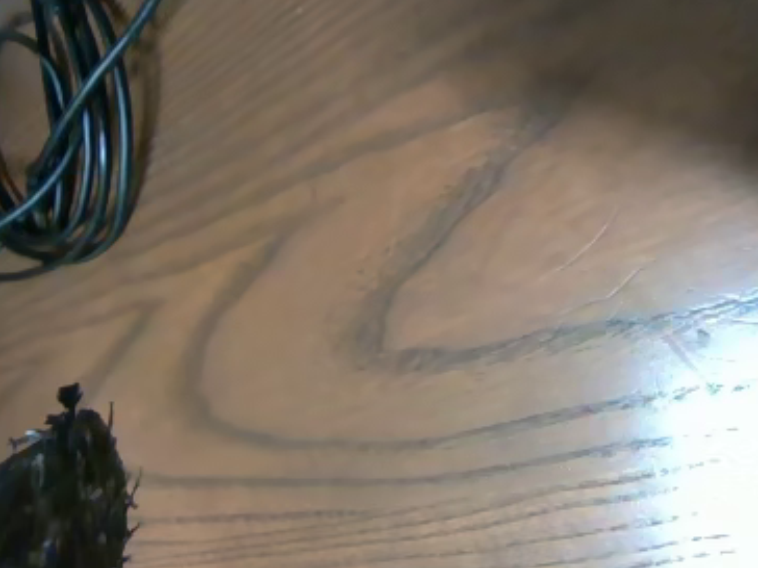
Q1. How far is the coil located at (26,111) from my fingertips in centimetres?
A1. I estimate 28.7 centimeters.

